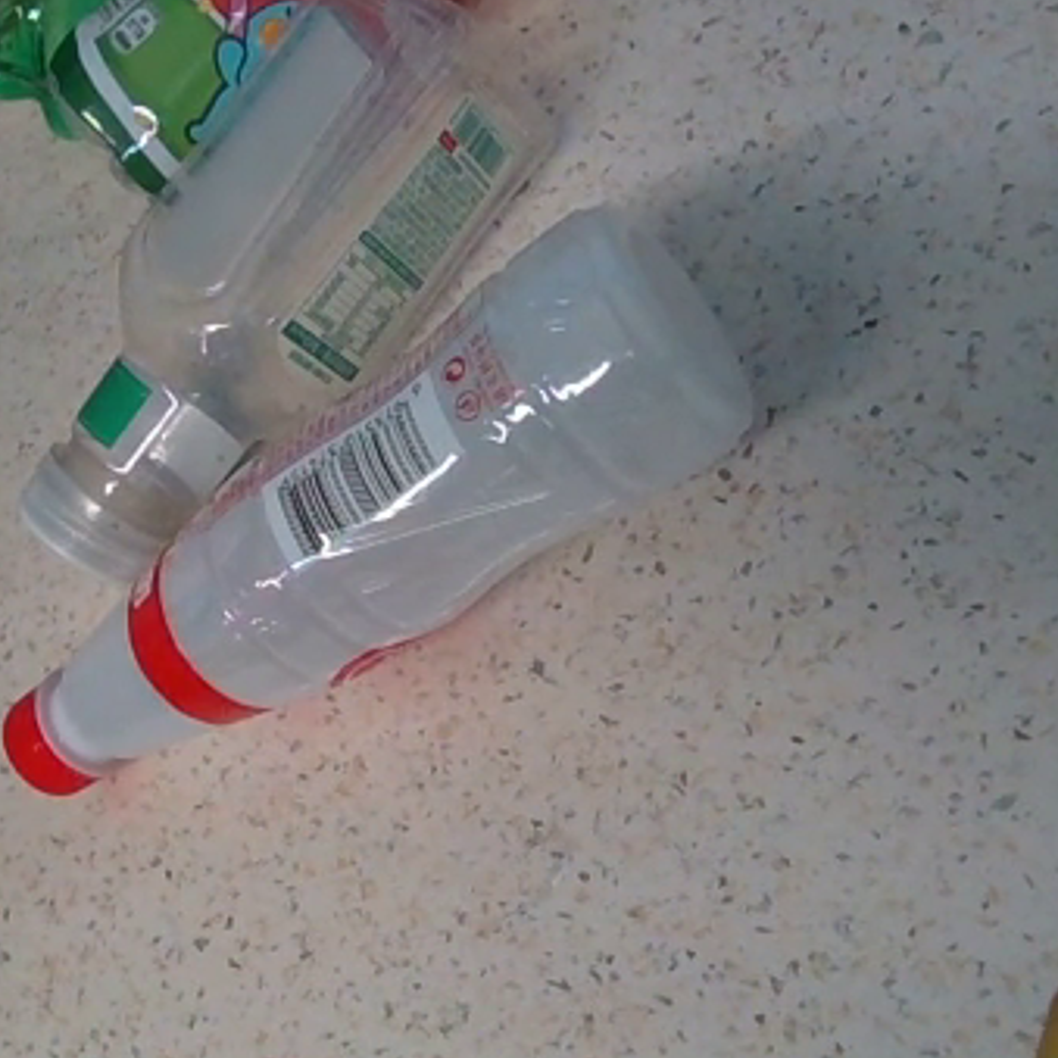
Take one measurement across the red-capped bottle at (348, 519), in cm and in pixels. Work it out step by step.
Actual span ≈ 5.0 cm
Opposite edges: (287, 443), (435, 628)
Span in pixels = √((435 − 287)² + (628 − 443)²) = 237 px
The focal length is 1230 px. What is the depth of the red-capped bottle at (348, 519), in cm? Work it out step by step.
Depth = focal length × actual span / span in pixels = 1230 × 5.0 / 237 = 25.9 cm
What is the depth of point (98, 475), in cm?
30.3
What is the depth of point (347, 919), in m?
0.283
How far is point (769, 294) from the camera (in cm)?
27.2
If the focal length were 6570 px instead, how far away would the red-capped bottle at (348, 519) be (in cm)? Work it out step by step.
Depth = focal length × actual span / span in pixels = 6570 × 5.0 / 237 = 138.6 cm
